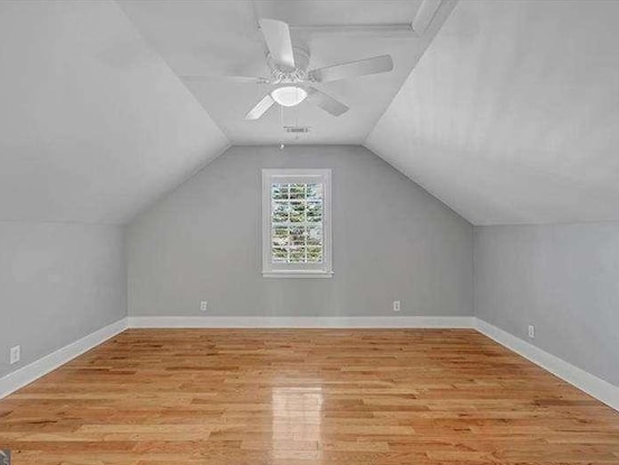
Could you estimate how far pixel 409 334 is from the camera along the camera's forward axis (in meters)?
5.10

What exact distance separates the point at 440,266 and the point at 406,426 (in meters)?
3.03

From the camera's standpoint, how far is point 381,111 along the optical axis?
3929 mm

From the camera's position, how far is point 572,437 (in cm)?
263

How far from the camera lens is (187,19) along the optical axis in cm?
228

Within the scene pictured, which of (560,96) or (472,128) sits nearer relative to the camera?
(560,96)

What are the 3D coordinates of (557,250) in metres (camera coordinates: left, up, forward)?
(-2.28, -0.16, 3.77)

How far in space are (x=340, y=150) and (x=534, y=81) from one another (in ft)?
11.0

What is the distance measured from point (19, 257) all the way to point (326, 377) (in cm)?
283

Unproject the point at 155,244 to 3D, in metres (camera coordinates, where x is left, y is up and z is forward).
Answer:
(2.08, -0.17, 5.40)

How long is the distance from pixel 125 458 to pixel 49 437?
24.7 inches

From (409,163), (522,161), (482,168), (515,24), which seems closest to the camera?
(515,24)

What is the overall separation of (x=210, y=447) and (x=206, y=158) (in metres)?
3.57

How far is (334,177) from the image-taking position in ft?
17.9

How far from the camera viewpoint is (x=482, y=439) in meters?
2.59

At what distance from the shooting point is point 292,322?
5.42 m

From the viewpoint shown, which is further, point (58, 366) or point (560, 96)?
point (58, 366)

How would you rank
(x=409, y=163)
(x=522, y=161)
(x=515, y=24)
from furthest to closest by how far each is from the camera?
(x=409, y=163)
(x=522, y=161)
(x=515, y=24)

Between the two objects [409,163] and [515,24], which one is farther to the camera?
[409,163]

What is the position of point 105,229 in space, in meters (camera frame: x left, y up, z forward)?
(2.48, 0.04, 4.86)

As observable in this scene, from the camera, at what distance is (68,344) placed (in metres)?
4.07

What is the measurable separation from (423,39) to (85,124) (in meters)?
2.30

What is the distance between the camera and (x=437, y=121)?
3.41 meters
